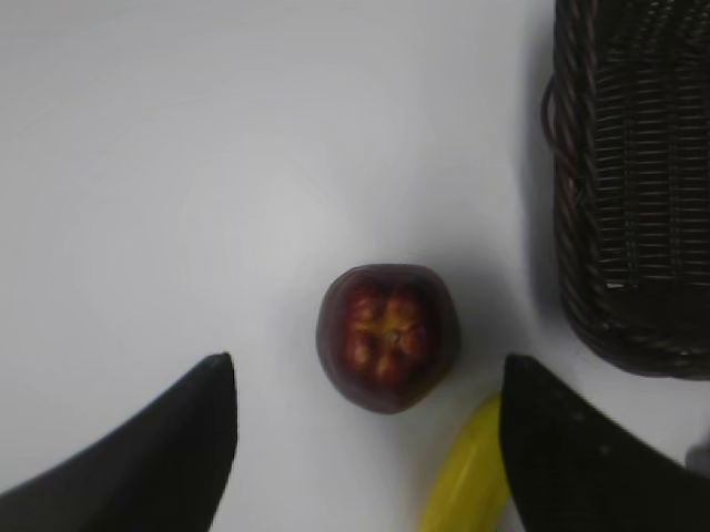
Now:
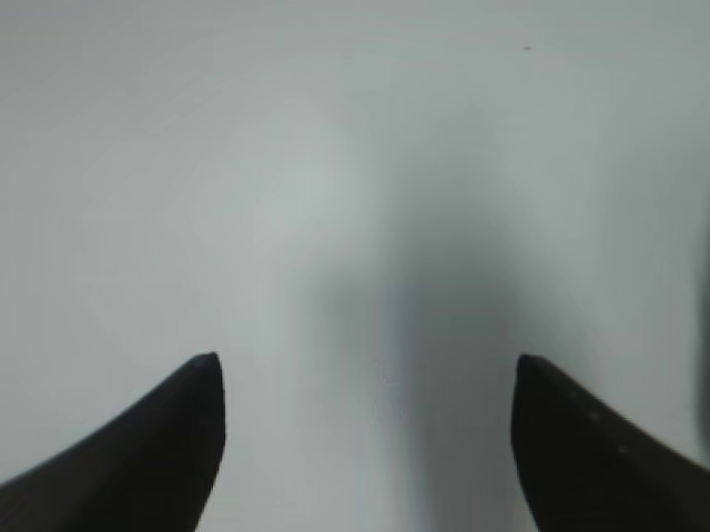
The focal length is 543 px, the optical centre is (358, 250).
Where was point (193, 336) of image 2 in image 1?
[119, 225]
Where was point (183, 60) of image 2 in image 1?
out of view
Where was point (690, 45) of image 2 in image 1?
out of view
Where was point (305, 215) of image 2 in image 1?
[226, 104]
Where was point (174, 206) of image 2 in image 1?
[99, 100]
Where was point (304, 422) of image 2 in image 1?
[230, 304]
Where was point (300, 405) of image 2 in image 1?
[225, 287]
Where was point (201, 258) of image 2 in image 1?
[125, 149]
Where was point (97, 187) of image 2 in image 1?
[24, 86]
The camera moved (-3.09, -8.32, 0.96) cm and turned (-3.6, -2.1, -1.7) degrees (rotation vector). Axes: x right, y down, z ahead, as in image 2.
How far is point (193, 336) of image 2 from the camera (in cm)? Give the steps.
Match in image 1: (119, 225)
Lens distortion: small
Without the rotation = (119, 225) rotated by (3.6, 2.1, 1.7) degrees = (143, 185)
Shift in y = 185 - 336 = -151 px
Pixels from centre = 185 - 250 = -65 px
Depth = (focal length × move down - pixels from centre × move ahead) / shift = (543 × (-8.32) - (-65) × 0.96) / (-151) = (-4517.76 - (-62.4)) / (-151) = -4455.36 / (-151) = 29.5 cm
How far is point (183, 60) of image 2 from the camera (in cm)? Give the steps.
Match in image 1: out of view, so can't triangulate
Estimated depth ≈ 29.4 cm
